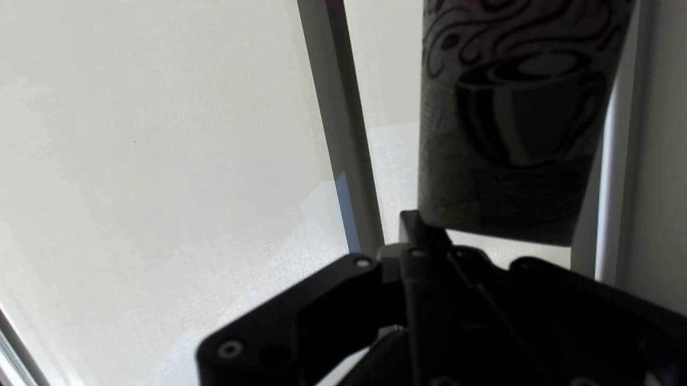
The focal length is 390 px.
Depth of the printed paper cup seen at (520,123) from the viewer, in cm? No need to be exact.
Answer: 11 cm
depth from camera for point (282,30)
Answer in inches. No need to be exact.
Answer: 33 in
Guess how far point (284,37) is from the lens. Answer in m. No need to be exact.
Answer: 0.84 m
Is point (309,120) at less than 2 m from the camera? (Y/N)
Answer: Y
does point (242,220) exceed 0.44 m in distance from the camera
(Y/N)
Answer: Y
